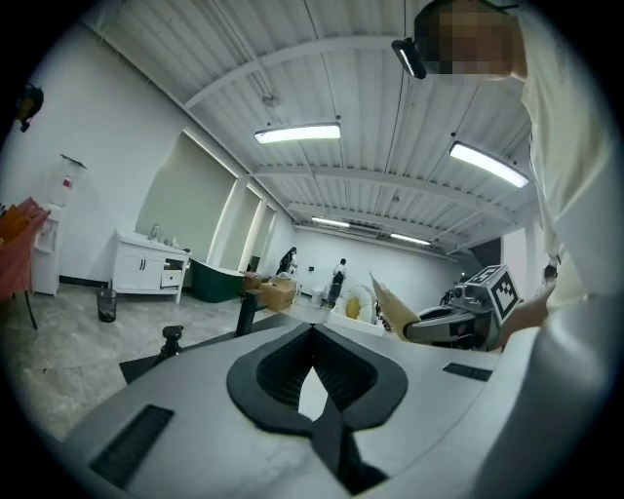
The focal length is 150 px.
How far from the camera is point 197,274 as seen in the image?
2.103 meters

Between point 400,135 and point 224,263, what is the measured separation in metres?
4.065

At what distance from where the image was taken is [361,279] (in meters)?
4.582

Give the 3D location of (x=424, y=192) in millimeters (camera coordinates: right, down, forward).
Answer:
(1890, -957, 2031)

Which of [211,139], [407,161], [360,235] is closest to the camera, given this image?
[407,161]

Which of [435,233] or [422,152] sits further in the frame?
[435,233]

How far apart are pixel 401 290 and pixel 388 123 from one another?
4.559 meters

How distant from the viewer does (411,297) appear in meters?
4.159

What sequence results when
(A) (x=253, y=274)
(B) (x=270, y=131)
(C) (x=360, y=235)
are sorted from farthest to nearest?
(C) (x=360, y=235), (A) (x=253, y=274), (B) (x=270, y=131)

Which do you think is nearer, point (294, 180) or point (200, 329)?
point (200, 329)

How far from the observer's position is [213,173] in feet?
7.629

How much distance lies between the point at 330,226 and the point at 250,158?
10.429 feet

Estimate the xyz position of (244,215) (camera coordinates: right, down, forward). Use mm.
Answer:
(-1715, -843, 3466)

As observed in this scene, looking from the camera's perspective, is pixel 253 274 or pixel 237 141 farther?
pixel 253 274

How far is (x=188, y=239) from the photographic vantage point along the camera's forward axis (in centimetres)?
220.5

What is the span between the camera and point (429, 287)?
4.046m

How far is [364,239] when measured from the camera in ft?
15.077

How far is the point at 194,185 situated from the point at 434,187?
13.502 ft

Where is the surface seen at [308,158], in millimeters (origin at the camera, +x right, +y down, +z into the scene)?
(-67, -1639, 2399)

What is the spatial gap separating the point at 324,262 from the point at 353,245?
114.6 centimetres

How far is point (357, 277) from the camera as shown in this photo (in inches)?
181.96

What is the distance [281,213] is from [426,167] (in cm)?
409.8

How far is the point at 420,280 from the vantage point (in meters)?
4.138
